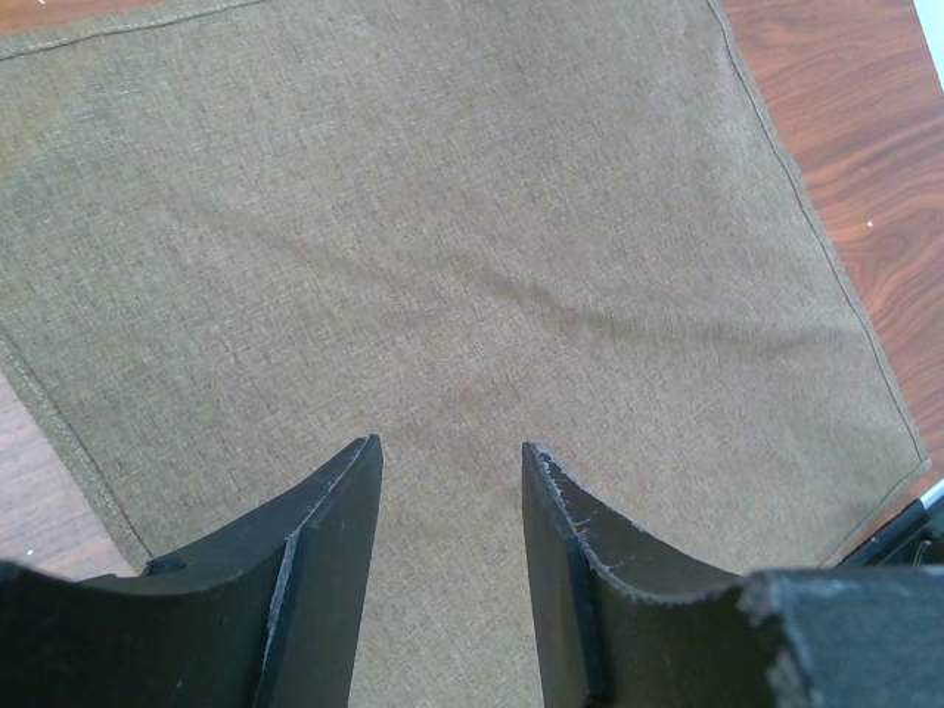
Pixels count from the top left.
Q: What's the remaining forward stroke to the cloth at pixel <460, 229> (meters)? A rough figure will do.
A: 0.18m
